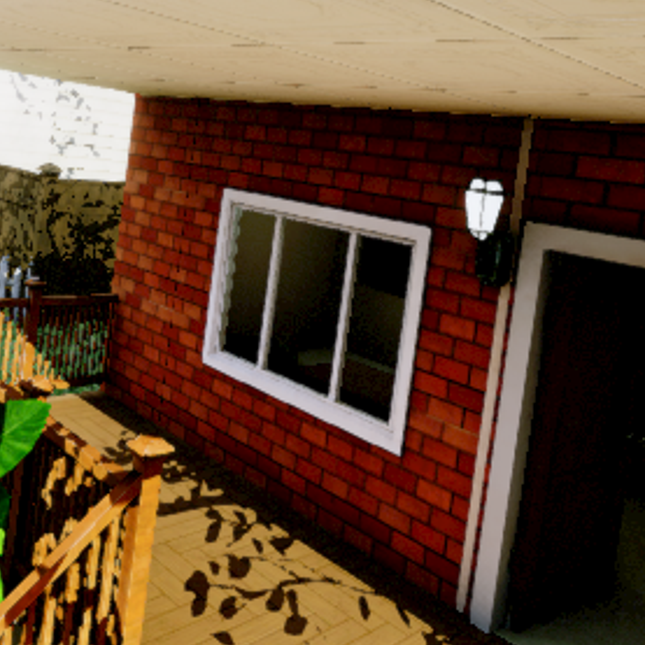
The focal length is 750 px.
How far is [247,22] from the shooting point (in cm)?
209

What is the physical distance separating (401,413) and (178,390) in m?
2.34

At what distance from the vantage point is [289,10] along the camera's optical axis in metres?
1.84

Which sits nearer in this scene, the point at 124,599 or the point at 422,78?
the point at 422,78

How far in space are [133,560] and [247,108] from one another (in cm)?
347

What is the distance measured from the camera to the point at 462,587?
4.58m

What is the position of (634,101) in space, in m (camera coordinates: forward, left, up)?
(2.77, -1.20, 0.86)

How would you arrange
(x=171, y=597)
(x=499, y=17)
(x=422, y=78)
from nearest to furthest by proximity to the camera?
1. (x=499, y=17)
2. (x=422, y=78)
3. (x=171, y=597)

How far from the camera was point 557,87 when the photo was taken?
266cm

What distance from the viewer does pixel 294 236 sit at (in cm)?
843

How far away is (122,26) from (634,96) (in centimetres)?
188

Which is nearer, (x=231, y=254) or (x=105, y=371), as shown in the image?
(x=231, y=254)

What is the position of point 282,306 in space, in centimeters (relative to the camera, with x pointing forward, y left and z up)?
(858, 46, 25)

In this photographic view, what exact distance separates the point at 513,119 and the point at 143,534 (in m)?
2.80

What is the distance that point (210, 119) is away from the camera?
19.3 feet

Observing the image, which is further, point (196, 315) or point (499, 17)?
point (196, 315)

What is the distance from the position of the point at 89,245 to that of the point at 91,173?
3588 millimetres

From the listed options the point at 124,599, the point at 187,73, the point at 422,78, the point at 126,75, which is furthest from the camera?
the point at 126,75

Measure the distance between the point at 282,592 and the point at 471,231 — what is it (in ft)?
7.46

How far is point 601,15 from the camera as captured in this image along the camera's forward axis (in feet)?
4.88

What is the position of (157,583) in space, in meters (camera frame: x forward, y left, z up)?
(4.42, 0.92, -1.37)

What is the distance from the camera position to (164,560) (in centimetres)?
465

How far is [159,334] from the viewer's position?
257 inches
